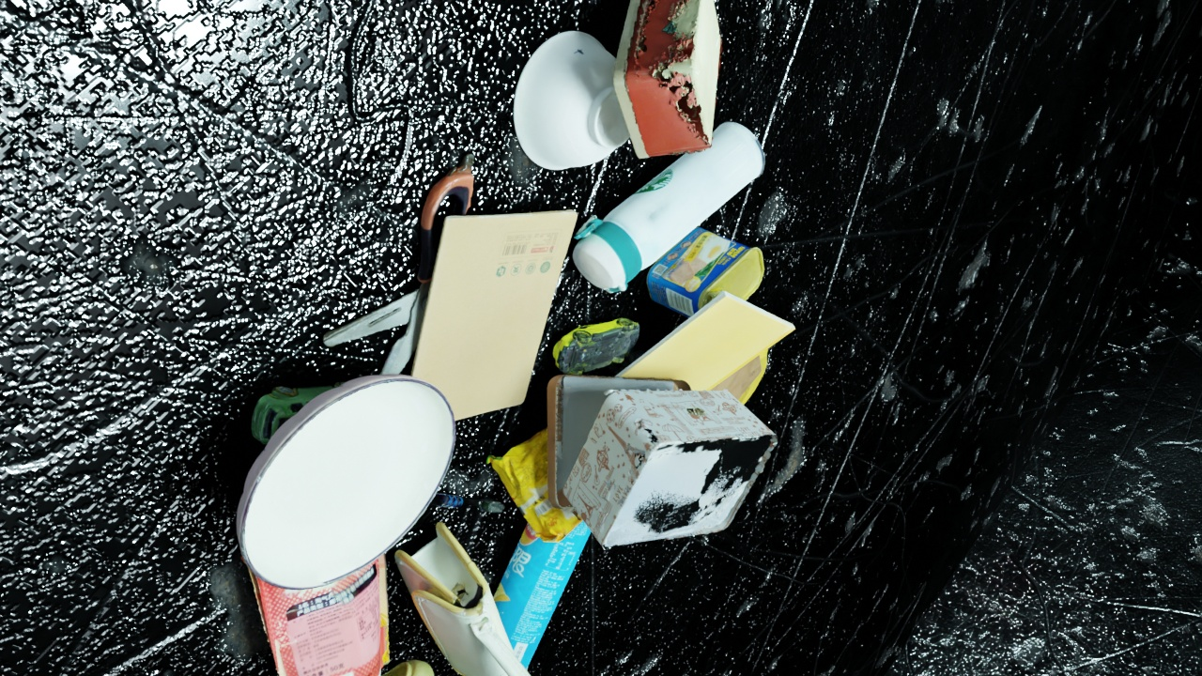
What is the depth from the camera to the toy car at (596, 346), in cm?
88.5
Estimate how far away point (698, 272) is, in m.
0.903
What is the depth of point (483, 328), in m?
0.762
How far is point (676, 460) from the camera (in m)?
0.783
